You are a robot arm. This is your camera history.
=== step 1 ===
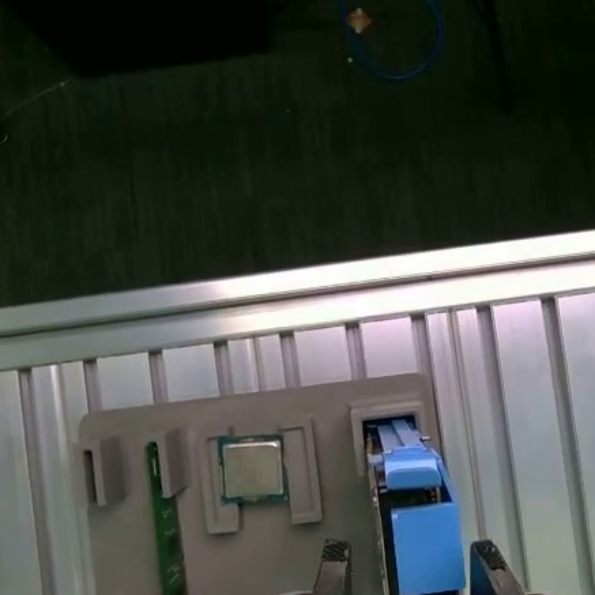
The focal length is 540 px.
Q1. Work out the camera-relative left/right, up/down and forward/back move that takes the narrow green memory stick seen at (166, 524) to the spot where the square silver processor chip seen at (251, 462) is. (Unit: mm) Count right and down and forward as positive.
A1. (45, -33, 5)

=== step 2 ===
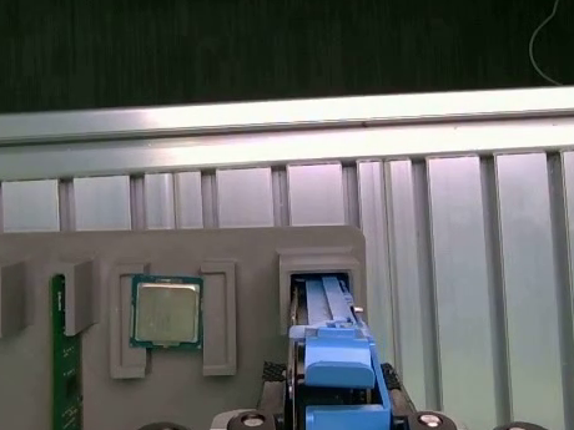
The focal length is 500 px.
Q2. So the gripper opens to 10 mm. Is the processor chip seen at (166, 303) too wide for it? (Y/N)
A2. Y

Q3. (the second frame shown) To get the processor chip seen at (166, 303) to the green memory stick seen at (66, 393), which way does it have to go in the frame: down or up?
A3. down

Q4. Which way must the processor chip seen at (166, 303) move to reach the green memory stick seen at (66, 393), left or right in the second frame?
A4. left

